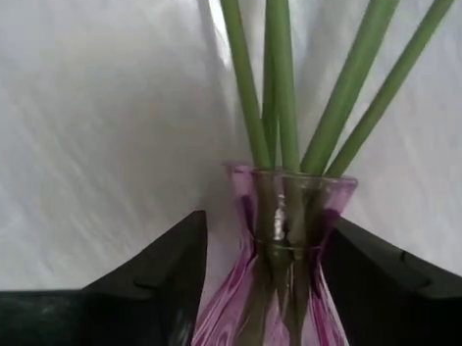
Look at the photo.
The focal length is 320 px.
(1) After img = np.flipud(img), which side of the stem at <379, 16> is the vase at <270, 307> on, left or right?
Solution: left
(2) Hooking the stem at <379, 16> and towing it leftward across the picture would take it which way, away from the centre or toward the centre?
Solution: toward the centre
